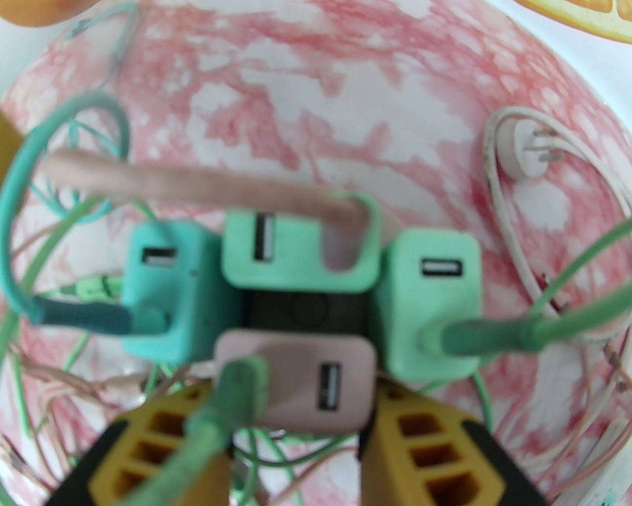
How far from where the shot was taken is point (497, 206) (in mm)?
148

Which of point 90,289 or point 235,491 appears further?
point 90,289

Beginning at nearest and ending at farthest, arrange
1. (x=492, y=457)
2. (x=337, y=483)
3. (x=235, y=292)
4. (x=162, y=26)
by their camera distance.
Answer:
(x=492, y=457), (x=235, y=292), (x=337, y=483), (x=162, y=26)

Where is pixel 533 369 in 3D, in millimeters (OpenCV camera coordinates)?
(128, 69, 129)

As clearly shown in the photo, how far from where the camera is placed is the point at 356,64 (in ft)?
0.613

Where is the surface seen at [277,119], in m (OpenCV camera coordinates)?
(-0.010, -0.069, 0.180)

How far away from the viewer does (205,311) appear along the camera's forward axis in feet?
0.278

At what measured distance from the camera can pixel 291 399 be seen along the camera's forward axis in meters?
0.072

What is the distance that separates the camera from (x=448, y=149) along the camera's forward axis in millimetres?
166

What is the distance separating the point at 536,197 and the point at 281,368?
6.90 inches

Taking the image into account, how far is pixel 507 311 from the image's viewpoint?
140 mm

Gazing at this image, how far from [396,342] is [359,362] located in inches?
0.43

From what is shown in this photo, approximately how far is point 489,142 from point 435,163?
3.9cm

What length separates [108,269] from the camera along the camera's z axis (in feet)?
0.547

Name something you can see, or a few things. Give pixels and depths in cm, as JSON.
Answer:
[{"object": "pink plug", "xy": [306, 376], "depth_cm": 7.3}]

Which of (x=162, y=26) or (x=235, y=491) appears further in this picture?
(x=162, y=26)

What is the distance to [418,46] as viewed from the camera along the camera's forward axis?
0.188 m

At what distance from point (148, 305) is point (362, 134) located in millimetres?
141
